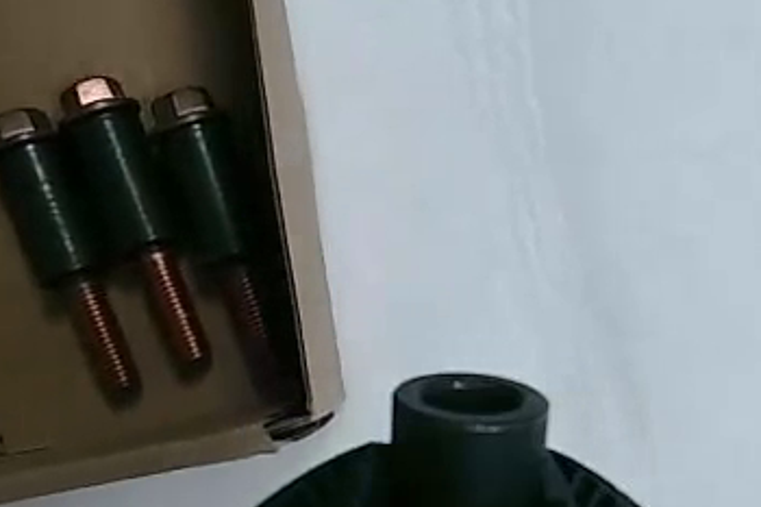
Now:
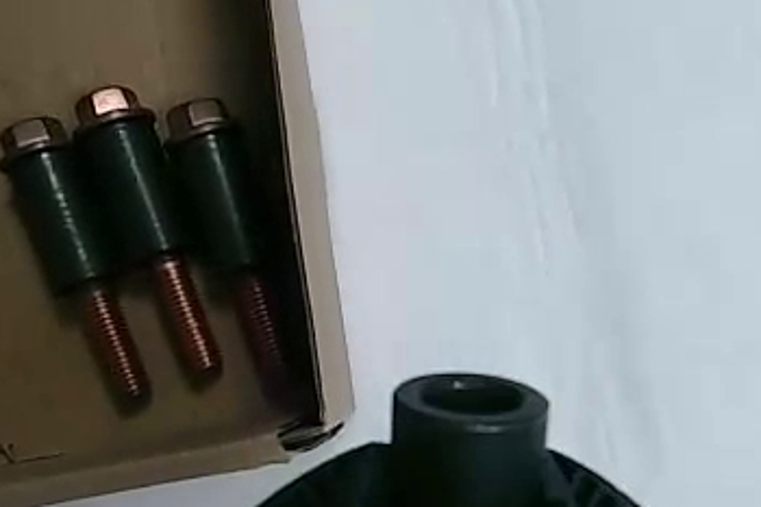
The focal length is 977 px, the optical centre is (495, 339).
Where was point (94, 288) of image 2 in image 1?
[82, 280]
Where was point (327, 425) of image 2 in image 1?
[315, 415]
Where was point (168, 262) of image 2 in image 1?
[156, 253]
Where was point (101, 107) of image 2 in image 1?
[85, 98]
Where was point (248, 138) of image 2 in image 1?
[235, 128]
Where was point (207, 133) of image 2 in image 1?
[193, 123]
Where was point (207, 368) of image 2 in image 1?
[196, 360]
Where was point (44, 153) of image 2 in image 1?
[29, 144]
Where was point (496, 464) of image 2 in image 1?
moved
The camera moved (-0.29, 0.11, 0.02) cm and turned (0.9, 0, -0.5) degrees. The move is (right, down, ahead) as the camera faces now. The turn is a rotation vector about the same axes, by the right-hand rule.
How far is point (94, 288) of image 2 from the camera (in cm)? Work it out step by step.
Match in image 1: (82, 280)
Lens distortion: small
Corrected for the turn = (82, 280) rotated by (-0.9, 0, 0.5) degrees = (83, 292)
Shift in x = 83 − 94 = -11 px
Pixels from centre = 83 − 495 = -412 px
Depth = (focal length × move right − pixels from centre × move ahead) ÷ shift = (977 × (-0.29) − (-412) × 0.02) ÷ (-11) = (-283.33 − (-8.24)) ÷ (-11) = -275.09 ÷ (-11) = 25.0 cm
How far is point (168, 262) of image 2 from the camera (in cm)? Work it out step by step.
Match in image 1: (156, 253)
Lens distortion: small
Corrected for the turn = (156, 253) rotated by (-0.9, 0, 0.5) degrees = (157, 265)
Shift in x = 157 − 168 = -11 px
Pixels from centre = 157 − 495 = -338 px
Depth = (focal length × move right − pixels from centre × move ahead) ÷ shift = (977 × (-0.29) − (-338) × 0.02) ÷ (-11) = (-283.33 − (-6.76)) ÷ (-11) = -276.57 ÷ (-11) = 25.1 cm
